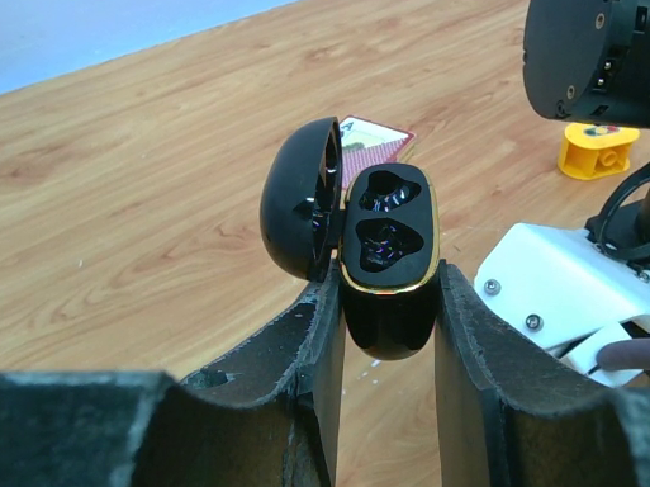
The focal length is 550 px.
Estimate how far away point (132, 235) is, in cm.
39.3
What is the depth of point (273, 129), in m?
0.499
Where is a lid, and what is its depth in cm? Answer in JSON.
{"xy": [300, 192], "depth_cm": 11.7}
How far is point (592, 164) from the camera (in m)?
0.435
